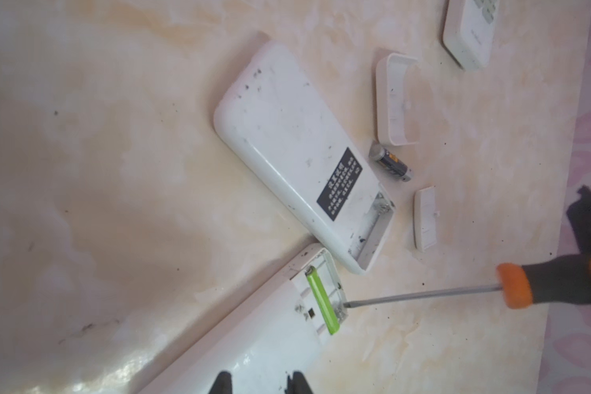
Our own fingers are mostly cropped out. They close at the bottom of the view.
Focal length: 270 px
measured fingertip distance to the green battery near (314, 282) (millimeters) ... 70
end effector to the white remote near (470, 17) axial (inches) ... 8
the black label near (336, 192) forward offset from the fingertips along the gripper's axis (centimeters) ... 8
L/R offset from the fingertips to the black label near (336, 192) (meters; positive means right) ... 0.05
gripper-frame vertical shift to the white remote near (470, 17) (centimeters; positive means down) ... -14
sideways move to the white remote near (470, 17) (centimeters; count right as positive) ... 17
